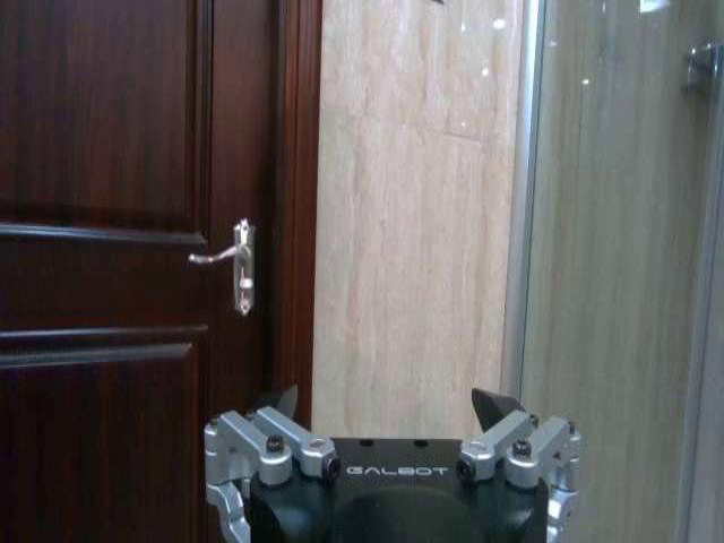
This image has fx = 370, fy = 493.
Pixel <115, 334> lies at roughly 25.8 inches from the camera.
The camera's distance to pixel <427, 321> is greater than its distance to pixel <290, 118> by 5.9 inches.
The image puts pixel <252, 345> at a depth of 29.0 inches.
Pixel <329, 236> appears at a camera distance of 27.3 inches.
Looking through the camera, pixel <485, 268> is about 33.1 inches away.
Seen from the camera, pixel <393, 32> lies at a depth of 28.2 inches.
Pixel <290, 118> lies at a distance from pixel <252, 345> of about 13.4 inches.
